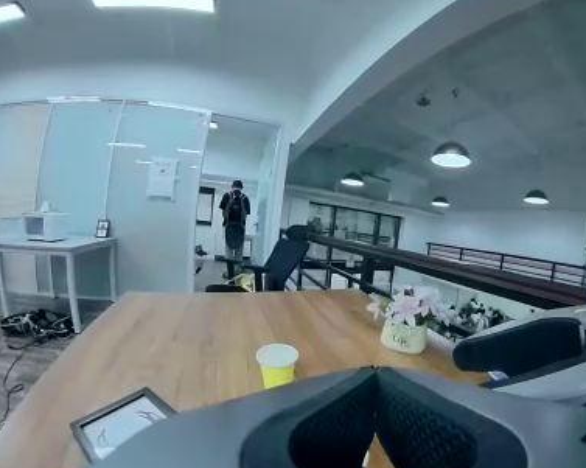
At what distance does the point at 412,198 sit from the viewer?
5.380m

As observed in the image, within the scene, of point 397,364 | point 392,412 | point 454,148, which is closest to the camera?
point 392,412

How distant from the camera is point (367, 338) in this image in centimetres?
60.0

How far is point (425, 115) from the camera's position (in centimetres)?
353.1

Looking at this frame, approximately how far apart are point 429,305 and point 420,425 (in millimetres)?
507

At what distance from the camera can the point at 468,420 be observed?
0.040 meters

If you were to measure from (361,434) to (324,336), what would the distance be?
58.1cm

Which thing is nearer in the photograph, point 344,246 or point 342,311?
point 342,311

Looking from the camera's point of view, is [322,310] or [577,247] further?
[577,247]

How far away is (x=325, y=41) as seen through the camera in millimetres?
2390

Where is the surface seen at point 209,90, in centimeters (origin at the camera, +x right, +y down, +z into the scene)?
(-114.4, -179.2, 288.1)

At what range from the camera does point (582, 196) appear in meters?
2.351

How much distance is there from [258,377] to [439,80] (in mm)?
3870

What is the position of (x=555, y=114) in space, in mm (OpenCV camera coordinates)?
(3731, -2043, 1927)

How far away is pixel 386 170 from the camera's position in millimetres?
5540

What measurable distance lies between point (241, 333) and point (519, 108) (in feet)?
14.660

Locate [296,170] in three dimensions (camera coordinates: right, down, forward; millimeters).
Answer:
(40, -1510, 5642)

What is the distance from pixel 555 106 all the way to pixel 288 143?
4.005m

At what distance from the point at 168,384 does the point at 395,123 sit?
4897 mm

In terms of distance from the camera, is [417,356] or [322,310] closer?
[417,356]

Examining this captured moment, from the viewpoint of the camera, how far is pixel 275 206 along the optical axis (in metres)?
3.235

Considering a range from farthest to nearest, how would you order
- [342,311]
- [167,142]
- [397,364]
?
[167,142] → [342,311] → [397,364]

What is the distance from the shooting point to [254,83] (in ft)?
9.788
